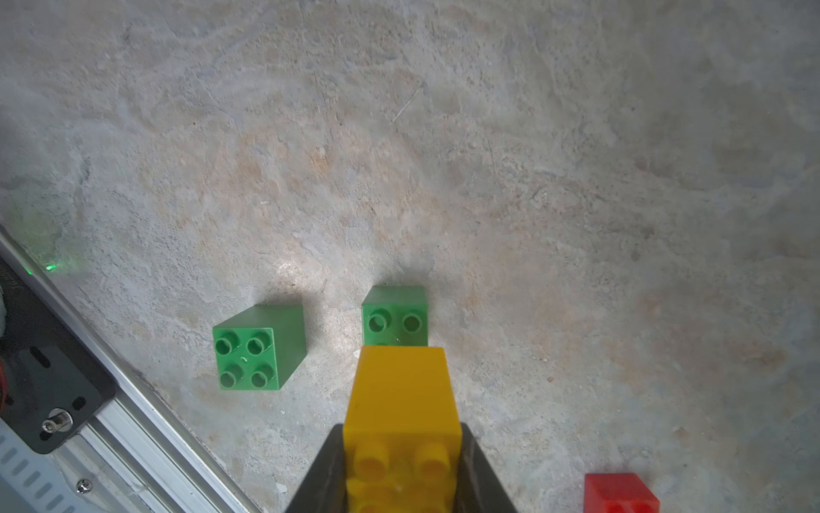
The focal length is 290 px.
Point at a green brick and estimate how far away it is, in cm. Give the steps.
Position in the image: (396, 315)
Opposite edges: (361, 315), (428, 316)
Size in the image = sqrt((428 - 361)^2 + (316 - 315)^2) = 67 px
Physical size ≈ 3.3 cm
Distance = focal length * physical size / size in the image = 290 * 3.3 / 67 = 14.3 cm
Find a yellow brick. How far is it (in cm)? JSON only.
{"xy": [402, 400], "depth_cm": 8.5}
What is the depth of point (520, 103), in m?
0.16
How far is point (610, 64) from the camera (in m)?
0.15
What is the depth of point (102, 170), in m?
0.17
